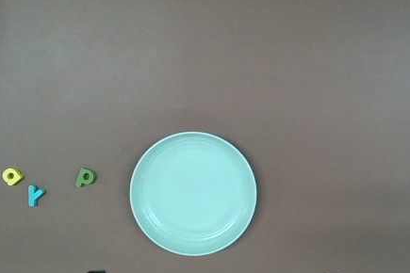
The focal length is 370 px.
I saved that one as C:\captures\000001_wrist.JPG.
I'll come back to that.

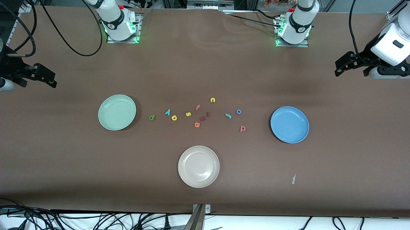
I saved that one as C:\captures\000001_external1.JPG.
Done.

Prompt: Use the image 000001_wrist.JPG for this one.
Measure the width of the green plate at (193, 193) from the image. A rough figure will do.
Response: About 199 mm.

